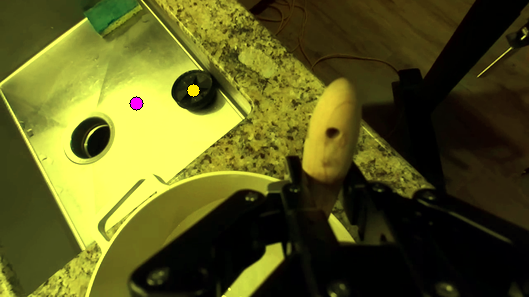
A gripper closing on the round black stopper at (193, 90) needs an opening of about 8.8 centimetres.
